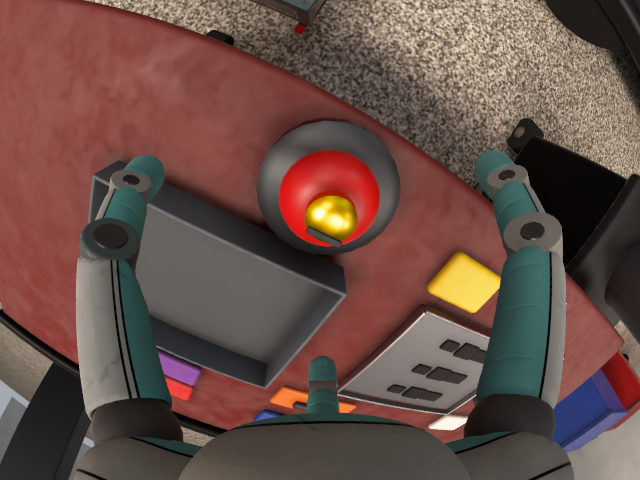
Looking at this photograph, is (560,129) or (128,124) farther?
(560,129)

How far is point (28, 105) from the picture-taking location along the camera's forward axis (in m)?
0.195

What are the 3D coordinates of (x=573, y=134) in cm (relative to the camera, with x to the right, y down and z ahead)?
(121.9, -50.7, 98.2)

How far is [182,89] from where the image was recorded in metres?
0.212

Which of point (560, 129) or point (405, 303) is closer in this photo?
point (405, 303)

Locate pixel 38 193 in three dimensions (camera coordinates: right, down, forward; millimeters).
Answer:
(-361, -60, 252)

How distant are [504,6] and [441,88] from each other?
0.487 metres

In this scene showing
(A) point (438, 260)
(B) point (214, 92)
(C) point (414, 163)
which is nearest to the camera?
(B) point (214, 92)

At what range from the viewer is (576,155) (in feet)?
2.203

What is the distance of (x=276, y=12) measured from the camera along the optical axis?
807 mm

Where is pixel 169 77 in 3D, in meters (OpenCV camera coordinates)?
(-0.130, -0.141, 0.205)

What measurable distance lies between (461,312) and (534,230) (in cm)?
30.7

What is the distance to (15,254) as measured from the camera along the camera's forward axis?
0.301 meters

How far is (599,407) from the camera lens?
1.186m

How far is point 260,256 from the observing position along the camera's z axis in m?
0.246

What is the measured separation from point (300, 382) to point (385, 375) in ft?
0.429

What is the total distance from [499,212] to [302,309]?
0.865ft

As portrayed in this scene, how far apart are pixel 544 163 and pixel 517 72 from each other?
1.385ft

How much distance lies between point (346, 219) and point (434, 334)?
0.824ft

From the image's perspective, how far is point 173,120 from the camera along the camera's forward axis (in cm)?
22.6

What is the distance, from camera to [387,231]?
0.934 ft

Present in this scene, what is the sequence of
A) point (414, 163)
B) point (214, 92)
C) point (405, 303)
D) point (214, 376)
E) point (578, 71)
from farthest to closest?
point (578, 71), point (214, 376), point (405, 303), point (414, 163), point (214, 92)

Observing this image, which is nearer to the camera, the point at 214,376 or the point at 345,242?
the point at 345,242
